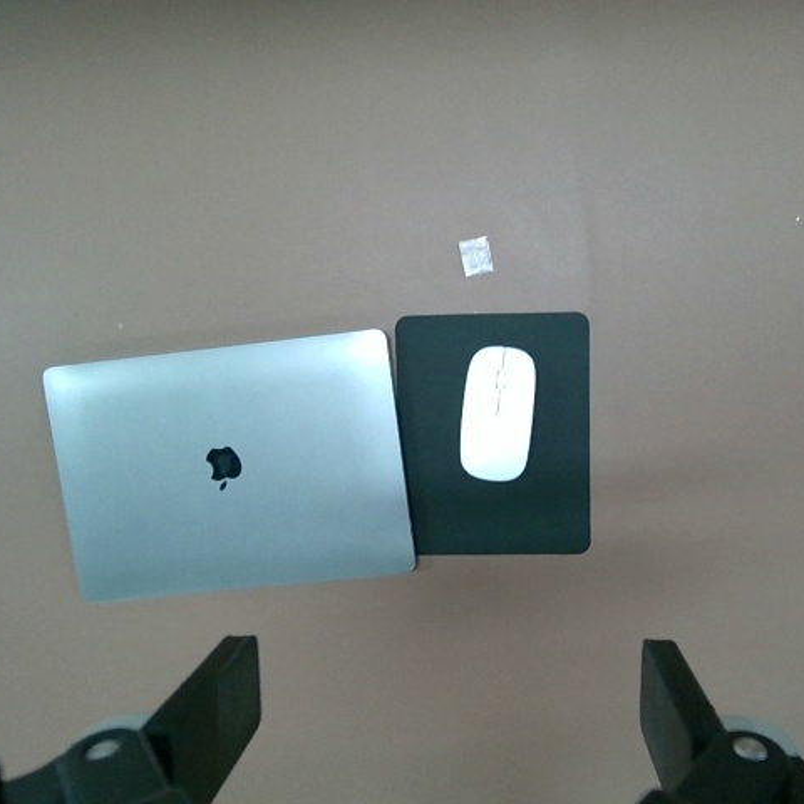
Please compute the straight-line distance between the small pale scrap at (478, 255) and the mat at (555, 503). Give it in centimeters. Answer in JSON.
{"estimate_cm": 21.9}

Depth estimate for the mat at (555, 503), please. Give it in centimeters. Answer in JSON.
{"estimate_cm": 55.7}

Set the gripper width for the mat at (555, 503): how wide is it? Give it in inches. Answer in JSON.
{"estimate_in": 6.2}

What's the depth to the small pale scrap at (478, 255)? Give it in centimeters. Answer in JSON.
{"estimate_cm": 53.9}

